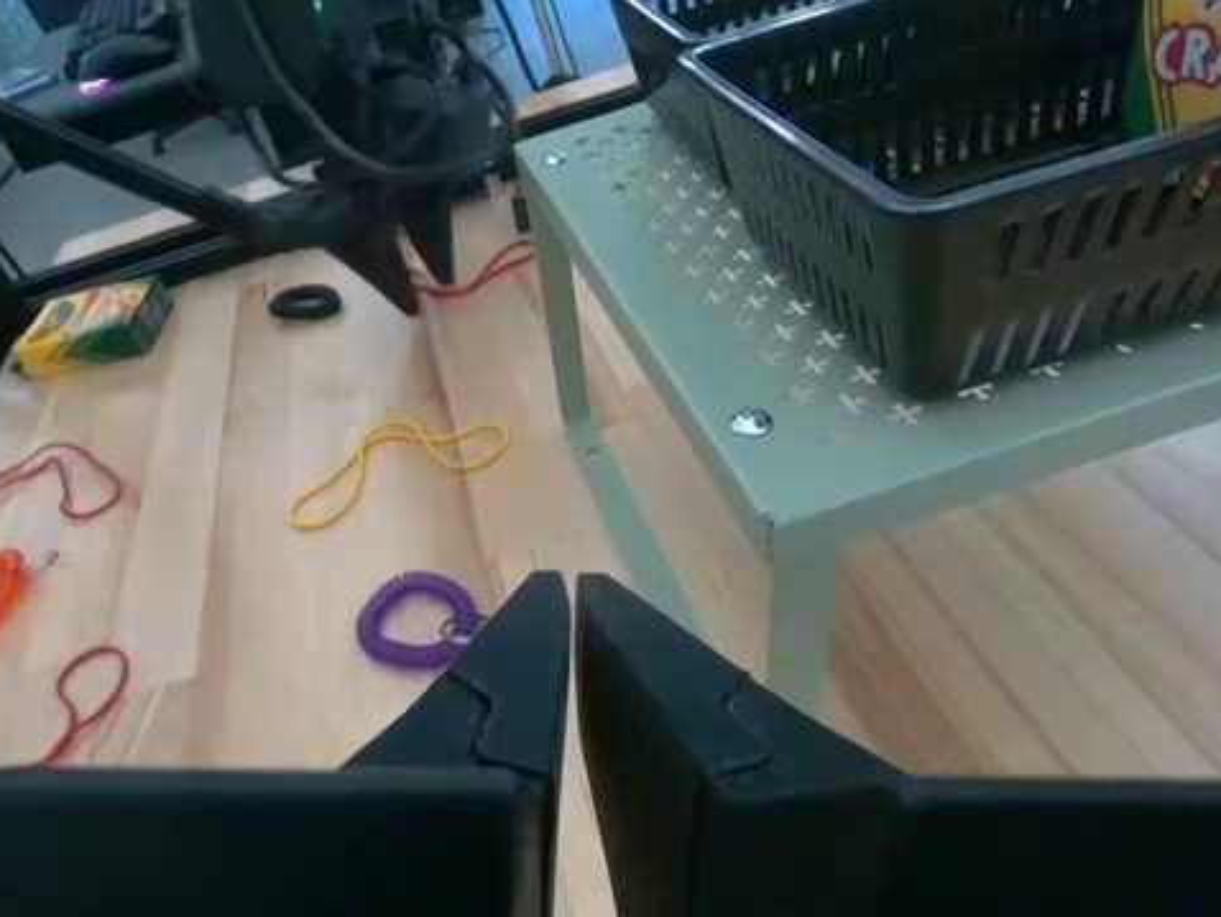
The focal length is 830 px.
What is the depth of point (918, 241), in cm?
13.7
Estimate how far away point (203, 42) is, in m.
0.380
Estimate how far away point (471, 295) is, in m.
0.554
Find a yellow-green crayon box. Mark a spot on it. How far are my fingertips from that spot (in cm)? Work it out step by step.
Where the fingertips would meet: at (581, 603), depth ≈ 10.9 cm
Yellow-green crayon box: at (95, 328), depth ≈ 59.6 cm
Ahead = object depth - fingertip depth = 59.6 - 10.9 = 48.7 cm
Right of the fingertips ≈ -30.4 cm
Down from the fingertips ≈ -11.6 cm
Distance = √(ahead² + right² + down²) = √(48.7² + (-30.4)² + (-11.6)²) = 58.6 cm
